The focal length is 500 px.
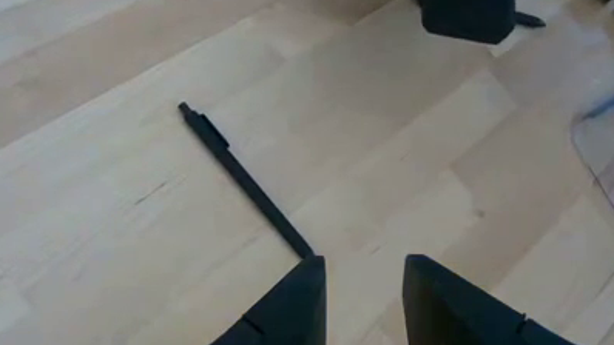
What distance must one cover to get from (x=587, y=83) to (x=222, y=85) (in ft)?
1.16

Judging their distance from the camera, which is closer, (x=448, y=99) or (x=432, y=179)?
(x=432, y=179)

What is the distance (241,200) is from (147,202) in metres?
0.06

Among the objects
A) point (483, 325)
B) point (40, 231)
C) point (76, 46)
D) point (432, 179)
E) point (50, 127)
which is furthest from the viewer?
point (432, 179)

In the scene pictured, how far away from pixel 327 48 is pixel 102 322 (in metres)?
0.26

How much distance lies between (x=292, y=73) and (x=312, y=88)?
19 millimetres

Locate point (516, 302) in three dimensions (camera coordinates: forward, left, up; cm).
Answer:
(38.4, -16.4, -10.3)

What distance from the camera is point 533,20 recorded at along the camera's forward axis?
483 millimetres

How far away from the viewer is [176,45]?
36.6 cm

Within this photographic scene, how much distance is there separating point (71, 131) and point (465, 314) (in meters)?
0.31

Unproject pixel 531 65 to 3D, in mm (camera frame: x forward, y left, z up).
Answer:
(468, -211, 100)

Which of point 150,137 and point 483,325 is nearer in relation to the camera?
point 483,325

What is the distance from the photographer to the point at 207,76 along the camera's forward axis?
366mm

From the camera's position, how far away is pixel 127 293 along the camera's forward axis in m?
0.30

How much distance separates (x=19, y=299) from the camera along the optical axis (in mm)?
287

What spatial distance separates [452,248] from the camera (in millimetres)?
382

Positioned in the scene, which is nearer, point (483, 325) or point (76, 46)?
point (483, 325)

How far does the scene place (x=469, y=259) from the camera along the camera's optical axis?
383 millimetres

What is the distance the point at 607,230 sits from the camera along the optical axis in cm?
43.5

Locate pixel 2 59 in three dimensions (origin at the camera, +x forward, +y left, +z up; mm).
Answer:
(327, 196, 73)

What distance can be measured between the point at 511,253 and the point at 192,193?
255 millimetres

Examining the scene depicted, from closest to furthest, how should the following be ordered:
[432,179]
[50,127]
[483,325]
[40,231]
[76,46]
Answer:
[483,325], [40,231], [50,127], [76,46], [432,179]

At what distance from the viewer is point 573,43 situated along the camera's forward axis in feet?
1.62
